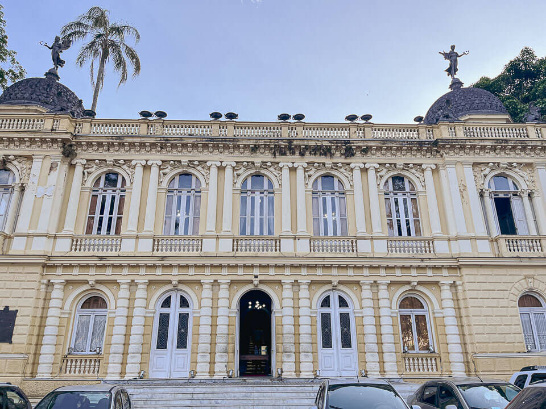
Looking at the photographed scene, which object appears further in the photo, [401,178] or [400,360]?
[401,178]

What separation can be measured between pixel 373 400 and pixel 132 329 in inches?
409

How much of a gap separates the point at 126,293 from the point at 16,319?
12.7 ft

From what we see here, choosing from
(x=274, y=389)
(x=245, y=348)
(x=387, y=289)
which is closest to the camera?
(x=274, y=389)

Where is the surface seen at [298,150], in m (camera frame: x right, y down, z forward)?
(1.14, -2.37, 17.20)

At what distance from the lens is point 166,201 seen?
1666cm

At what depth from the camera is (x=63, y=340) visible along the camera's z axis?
14.5m

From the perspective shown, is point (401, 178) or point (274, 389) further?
point (401, 178)

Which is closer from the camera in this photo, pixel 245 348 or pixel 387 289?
pixel 387 289

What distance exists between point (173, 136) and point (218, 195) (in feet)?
10.9

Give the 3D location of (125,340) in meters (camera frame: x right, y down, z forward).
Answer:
(-5.45, 5.05, 14.49)

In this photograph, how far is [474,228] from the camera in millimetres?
16172

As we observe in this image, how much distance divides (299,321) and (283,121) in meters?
8.85

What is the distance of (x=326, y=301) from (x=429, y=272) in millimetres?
4276

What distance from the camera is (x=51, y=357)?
46.0 ft

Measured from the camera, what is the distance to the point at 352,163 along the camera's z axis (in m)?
17.2

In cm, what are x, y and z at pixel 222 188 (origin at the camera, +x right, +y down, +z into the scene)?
(-216, -69, 1673)

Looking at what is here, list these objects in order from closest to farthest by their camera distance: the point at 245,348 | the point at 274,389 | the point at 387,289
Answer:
the point at 274,389
the point at 387,289
the point at 245,348

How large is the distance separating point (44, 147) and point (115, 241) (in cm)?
517

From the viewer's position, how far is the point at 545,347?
1490 centimetres

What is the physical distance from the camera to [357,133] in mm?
17891

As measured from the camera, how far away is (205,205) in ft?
54.0

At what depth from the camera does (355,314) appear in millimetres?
15250
